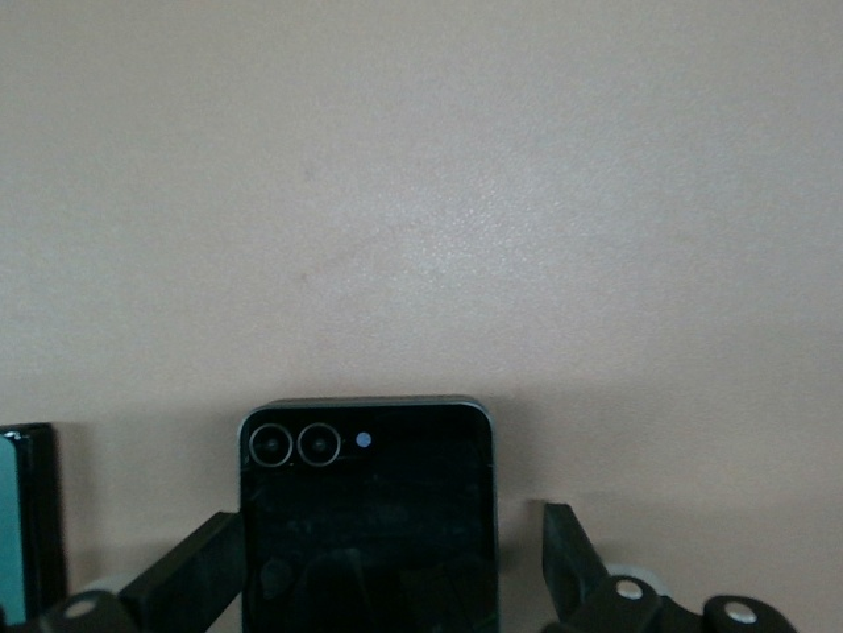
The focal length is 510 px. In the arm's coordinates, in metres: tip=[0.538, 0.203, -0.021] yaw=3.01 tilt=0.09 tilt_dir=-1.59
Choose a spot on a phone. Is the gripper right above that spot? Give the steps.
Phone: at (366, 495)
Where the gripper would land: (393, 515)
Gap right in the image ≈ -0.005 m
Gap up in the image ≈ 0.015 m
Image right, in the arm's axes = (cos(yaw), sin(yaw)) = (cos(3.01), sin(3.01)) = (-0.991, 0.131)
Image up, in the arm's axes = (-sin(yaw), cos(yaw)) = (-0.131, -0.991)
Move = gap right × image right + gap up × image up = -0.005 × (-0.991, 0.131) + 0.015 × (-0.131, -0.991) = (0.003, -0.016) m
Target = tip + move = (0.538, 0.203) + (0.003, -0.016) = (0.541, 0.187) m
Distance to move = √(0.003² + (-0.016)²) = 0.016 m
Lined up (within 0.02 m)? 0.016 < 0.02, so yes
